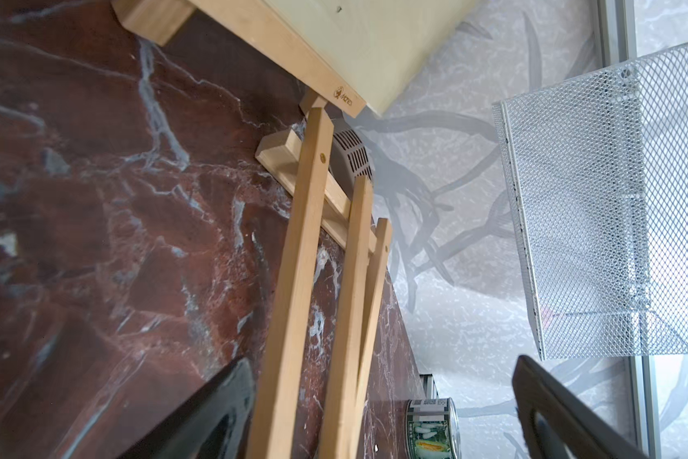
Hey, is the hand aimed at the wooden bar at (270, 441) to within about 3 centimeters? no
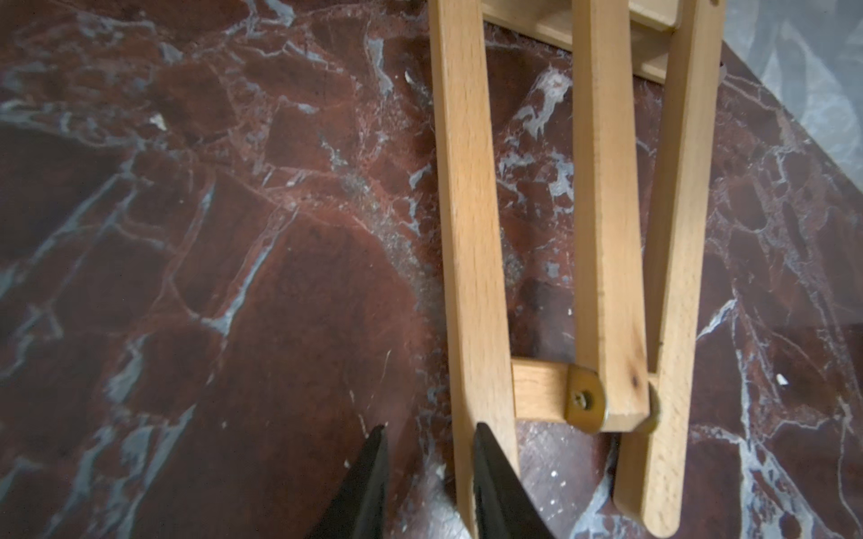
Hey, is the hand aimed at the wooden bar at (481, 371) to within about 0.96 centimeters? no
